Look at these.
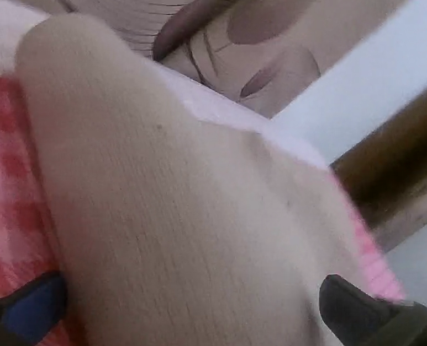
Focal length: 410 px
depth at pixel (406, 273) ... 56.5 inches
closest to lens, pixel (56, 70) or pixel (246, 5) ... pixel (56, 70)
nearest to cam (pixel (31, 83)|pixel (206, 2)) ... pixel (31, 83)
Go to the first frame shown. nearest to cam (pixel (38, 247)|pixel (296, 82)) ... pixel (38, 247)
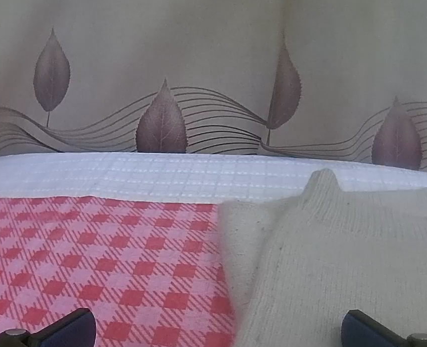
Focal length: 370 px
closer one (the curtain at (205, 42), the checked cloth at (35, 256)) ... the checked cloth
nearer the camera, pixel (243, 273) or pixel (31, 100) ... pixel (243, 273)
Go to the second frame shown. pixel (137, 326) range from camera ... 7.1 inches
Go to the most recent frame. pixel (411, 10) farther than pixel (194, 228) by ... 1.6 inches
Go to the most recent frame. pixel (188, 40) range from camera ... 14.4 inches
